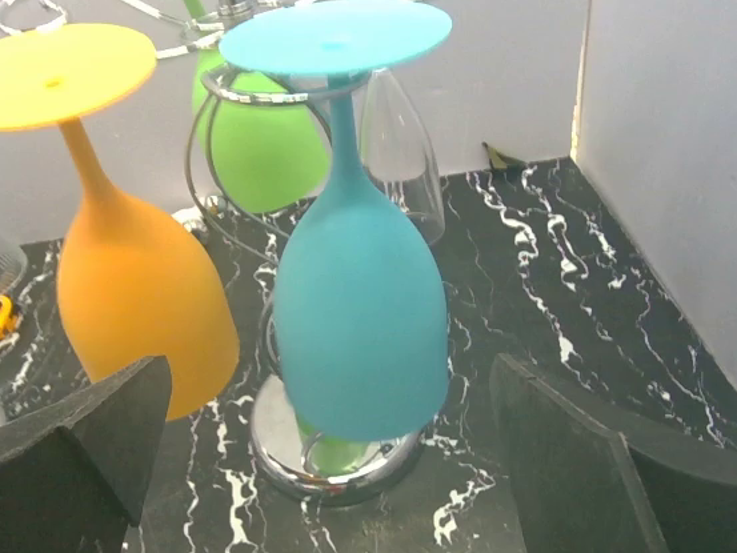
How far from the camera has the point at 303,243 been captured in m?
0.23

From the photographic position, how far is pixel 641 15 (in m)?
0.53

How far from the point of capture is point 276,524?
1.375 ft

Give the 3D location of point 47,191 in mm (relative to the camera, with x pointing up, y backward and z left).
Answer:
(106, -694, 398)

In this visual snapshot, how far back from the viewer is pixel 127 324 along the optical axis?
0.24 metres

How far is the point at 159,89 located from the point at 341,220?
1.657 feet

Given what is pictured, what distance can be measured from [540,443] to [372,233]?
0.13 m

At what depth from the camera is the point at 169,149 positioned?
68.2cm

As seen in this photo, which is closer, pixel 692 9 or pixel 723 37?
pixel 723 37

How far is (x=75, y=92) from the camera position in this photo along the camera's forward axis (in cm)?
18.7

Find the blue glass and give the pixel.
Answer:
[357,300]

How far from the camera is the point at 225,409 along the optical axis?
501 millimetres

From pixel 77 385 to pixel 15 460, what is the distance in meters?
0.52

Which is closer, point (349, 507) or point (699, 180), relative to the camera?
point (349, 507)

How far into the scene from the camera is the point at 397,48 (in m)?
0.17

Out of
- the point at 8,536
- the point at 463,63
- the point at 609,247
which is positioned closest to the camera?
the point at 8,536

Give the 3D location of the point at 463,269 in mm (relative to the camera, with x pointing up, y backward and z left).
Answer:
(7, -604, -97)

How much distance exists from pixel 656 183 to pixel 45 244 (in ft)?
2.32
